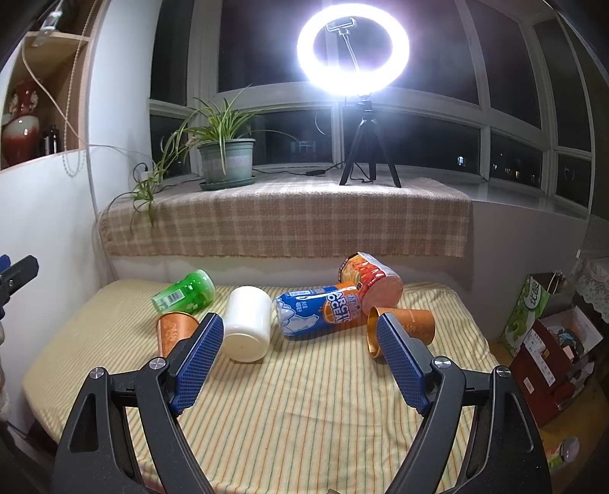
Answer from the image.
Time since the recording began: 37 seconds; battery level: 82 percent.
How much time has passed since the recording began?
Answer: 37 seconds
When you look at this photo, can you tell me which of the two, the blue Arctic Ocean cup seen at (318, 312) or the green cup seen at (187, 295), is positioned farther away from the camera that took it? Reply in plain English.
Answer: Between the green cup seen at (187, 295) and the blue Arctic Ocean cup seen at (318, 312), the one that lies farther from the camera is the green cup.
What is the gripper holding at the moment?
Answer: Nothing
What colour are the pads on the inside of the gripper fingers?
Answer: The pads are blue.
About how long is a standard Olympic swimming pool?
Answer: 50 metres
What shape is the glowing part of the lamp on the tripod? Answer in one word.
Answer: Ring
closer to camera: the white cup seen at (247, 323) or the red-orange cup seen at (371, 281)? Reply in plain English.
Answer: When the white cup seen at (247, 323) and the red-orange cup seen at (371, 281) are compared by distance to the camera, the closer is the white cup.
